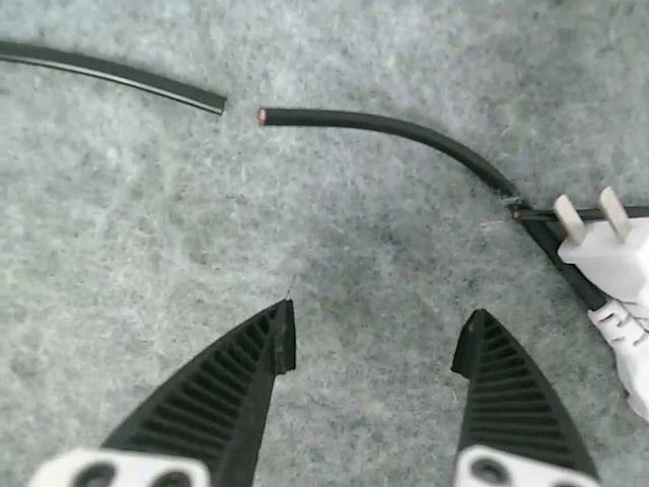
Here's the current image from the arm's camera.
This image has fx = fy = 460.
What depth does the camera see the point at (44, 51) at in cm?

13 centimeters

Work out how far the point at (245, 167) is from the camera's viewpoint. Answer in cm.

14 centimeters

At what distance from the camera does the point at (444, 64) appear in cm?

14 centimeters

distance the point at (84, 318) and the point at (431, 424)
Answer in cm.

11 centimeters

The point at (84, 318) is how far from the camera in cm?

14 centimeters

